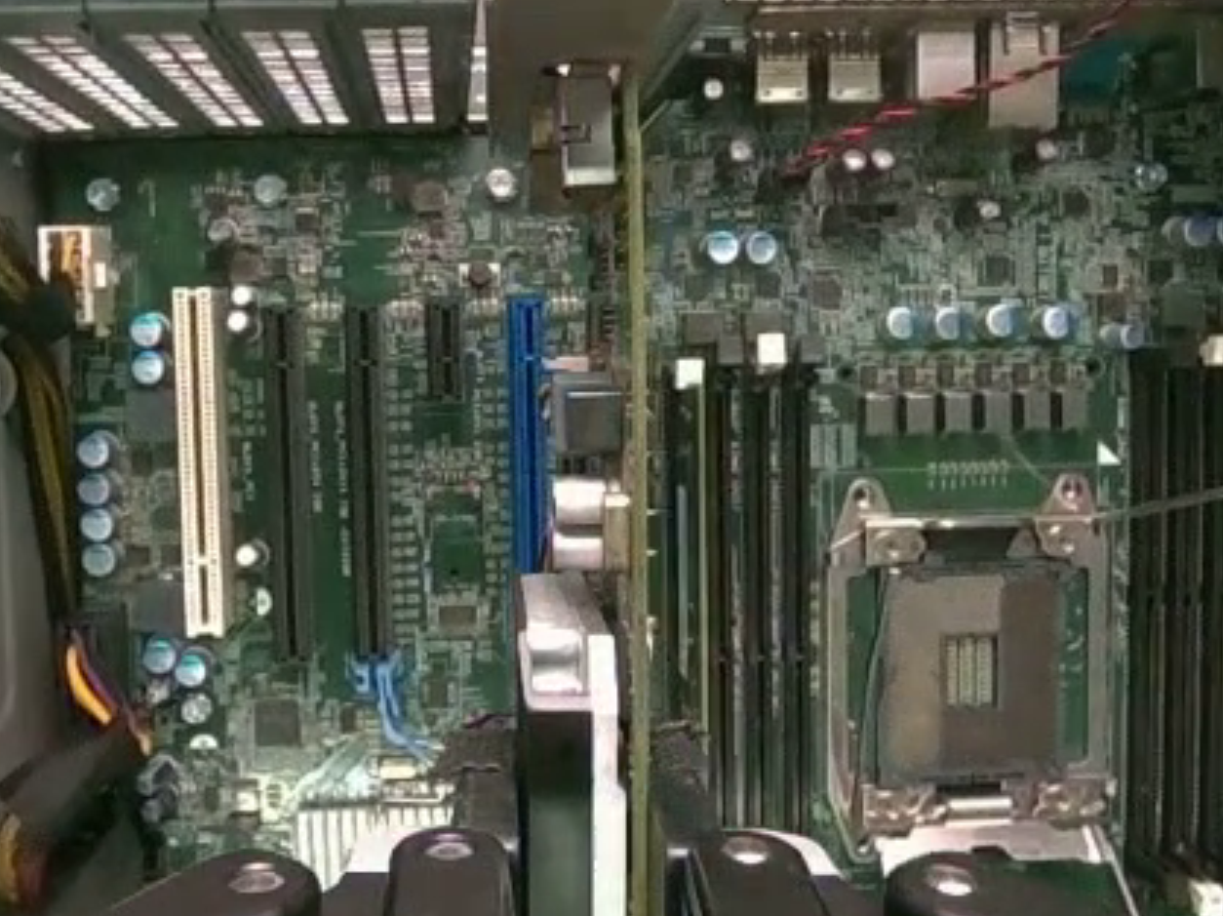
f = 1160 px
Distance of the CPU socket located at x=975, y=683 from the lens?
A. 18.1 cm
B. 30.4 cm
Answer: B.
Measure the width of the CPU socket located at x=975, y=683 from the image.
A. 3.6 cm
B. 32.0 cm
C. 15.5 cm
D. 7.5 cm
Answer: D.
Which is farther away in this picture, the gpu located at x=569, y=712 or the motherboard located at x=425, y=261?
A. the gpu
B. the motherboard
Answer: B.
